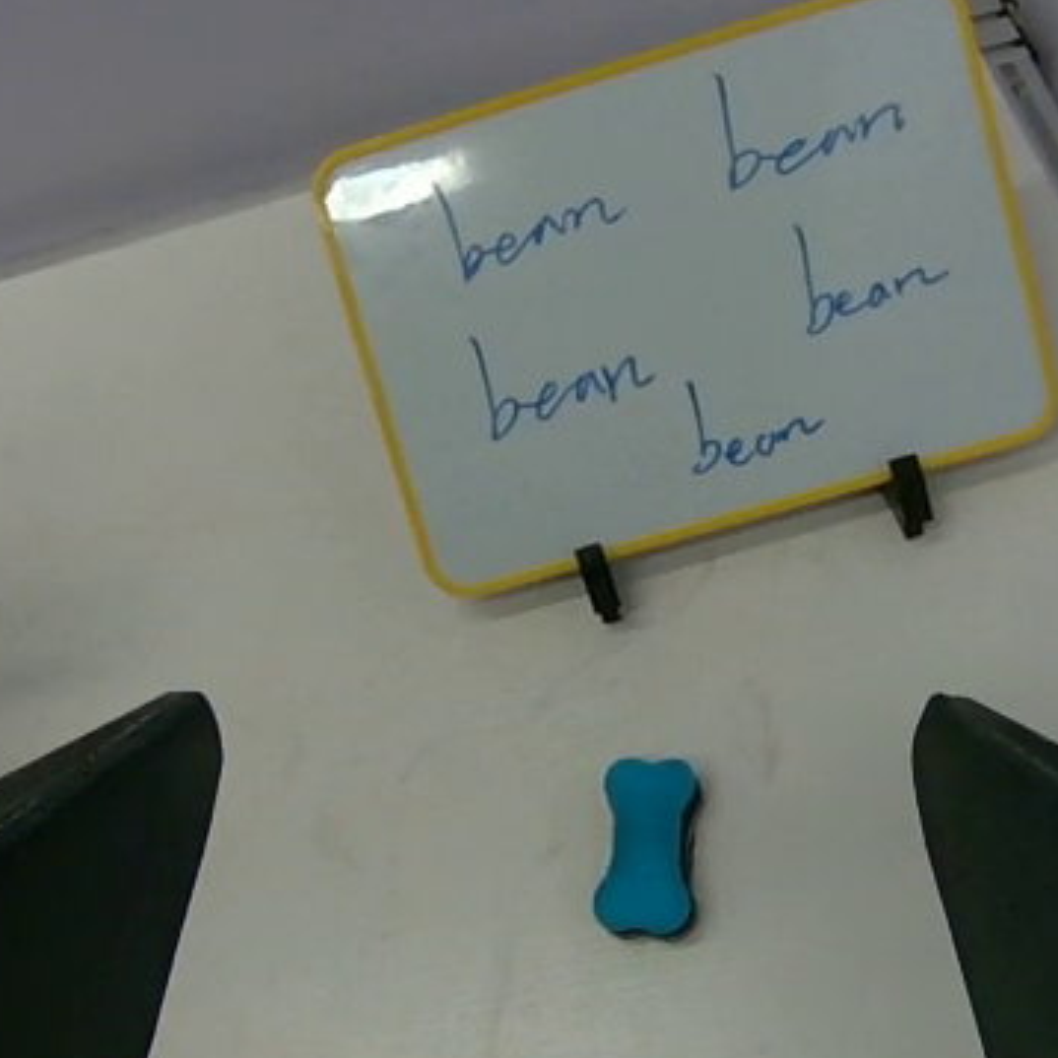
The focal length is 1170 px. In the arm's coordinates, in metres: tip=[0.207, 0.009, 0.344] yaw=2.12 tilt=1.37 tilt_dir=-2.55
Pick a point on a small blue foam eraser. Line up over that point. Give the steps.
Small blue foam eraser: pixel (645, 899)
Where the gripper would land: (759, 1022)
Gap right in the picture ~ -0.040 m
Gap up in the picture ~ 0.044 m
Picture right, in the arm's axes = (cos(yaw), sin(yaw)) = (cos(2.12), sin(2.12)) = (-0.522, 0.853)
Picture up, in the arm's axes = (-sin(yaw), cos(yaw)) = (-0.853, -0.522)
Move = gap right * picture right + gap up * picture up = -0.040 * (-0.522, 0.853) + 0.044 * (-0.853, -0.522) = (-0.017, -0.057) m
Goal = tip + move = (0.207, 0.009) + (-0.017, -0.057) = (0.190, -0.048) m
Length of the move = sqrt((-0.017)**2 + (-0.057)**2) = 0.059 m
Lined up to begin with (within 0.02 m)? 0.059 >= 0.02, so no
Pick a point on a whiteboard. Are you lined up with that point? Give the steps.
Whiteboard: pixel (666, 291)
Where the gripper would land: (759, 1022)
Gap right in the picture ~ -0.010 m
Gap up in the picture ~ 0.291 m
Picture right, in the arm's axes = (cos(yaw), sin(yaw)) = (cos(2.12), sin(2.12)) = (-0.522, 0.853)
Picture up, in the arm's axes = (-sin(yaw), cos(yaw)) = (-0.853, -0.522)
Move = gap right * picture right + gap up * picture up = -0.010 * (-0.522, 0.853) + 0.291 * (-0.853, -0.522) = (-0.243, -0.160) m
Goal = tip + move = (0.207, 0.009) + (-0.243, -0.160) = (-0.036, -0.151) m
Length of the move = sqrt((-0.243)**2 + (-0.160)**2) = 0.291 m
Lined up (within 0.02 m)? 0.291 >= 0.02, so no
